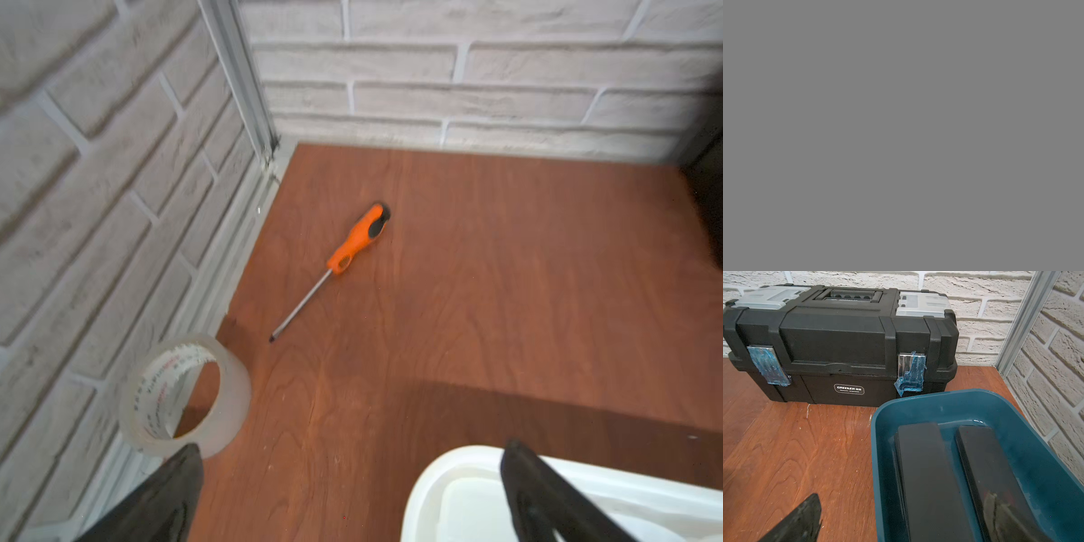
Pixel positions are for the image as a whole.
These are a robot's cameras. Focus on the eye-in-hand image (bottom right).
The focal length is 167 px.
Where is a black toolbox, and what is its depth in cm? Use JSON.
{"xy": [836, 343], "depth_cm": 25.9}
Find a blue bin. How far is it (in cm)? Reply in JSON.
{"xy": [1061, 493], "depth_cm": 22.8}
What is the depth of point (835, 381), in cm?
31.2
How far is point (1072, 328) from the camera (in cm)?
29.9
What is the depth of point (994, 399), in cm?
31.4
